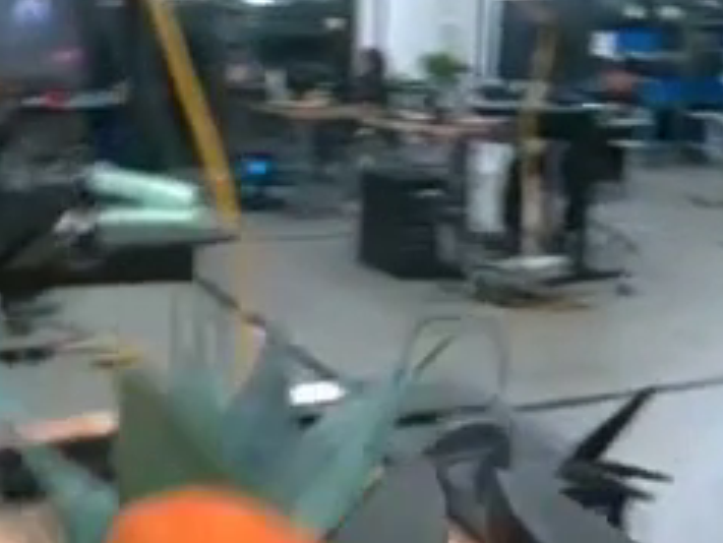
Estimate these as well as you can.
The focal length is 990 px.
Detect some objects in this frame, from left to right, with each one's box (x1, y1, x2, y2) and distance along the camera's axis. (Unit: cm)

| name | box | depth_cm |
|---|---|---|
| black box | [357, 165, 458, 281] | 452.8 |
| potted succulent plant | [421, 52, 470, 110] | 513.4 |

